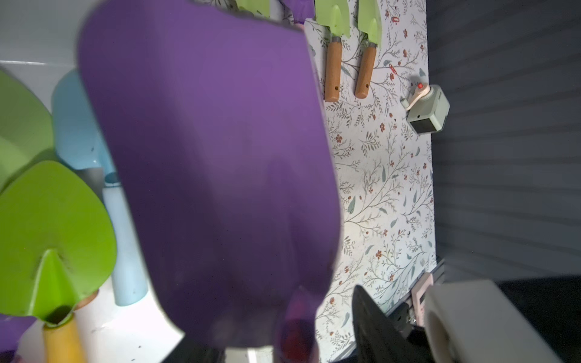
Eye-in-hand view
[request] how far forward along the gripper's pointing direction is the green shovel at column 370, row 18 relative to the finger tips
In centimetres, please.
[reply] 38.6cm from the fingertips.
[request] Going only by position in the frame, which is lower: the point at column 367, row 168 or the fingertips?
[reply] In the frame, the fingertips appear lower than the point at column 367, row 168.
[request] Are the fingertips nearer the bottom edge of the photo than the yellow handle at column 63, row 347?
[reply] No.
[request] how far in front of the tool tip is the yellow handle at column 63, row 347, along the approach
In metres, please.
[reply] 0.020m forward.
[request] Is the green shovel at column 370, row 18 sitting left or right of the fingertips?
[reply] For the green shovel at column 370, row 18, it's right.
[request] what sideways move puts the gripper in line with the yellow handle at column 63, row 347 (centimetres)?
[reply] 16.7cm to the left to line up with the yellow handle at column 63, row 347.
